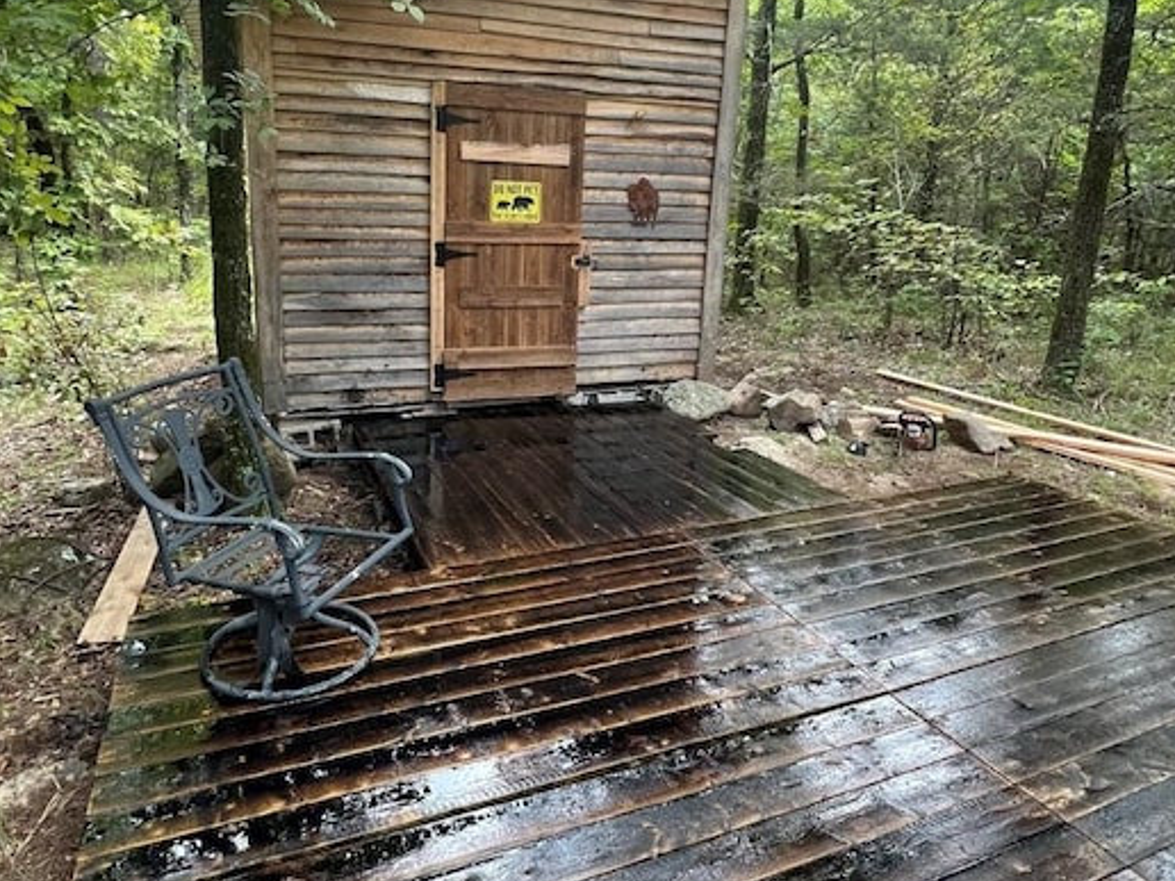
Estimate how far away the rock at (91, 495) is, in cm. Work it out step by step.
Opposite edges: (51, 501), (121, 489)
Physical span ≈ 35.7 cm
Span in the image = √((121 − 51)² + (501 − 489)²) = 71 px
Focal length ≈ 750 px
Depth = focal length × physical span ÷ span in the image = 750 × 35.7 ÷ 71 = 377.1 cm
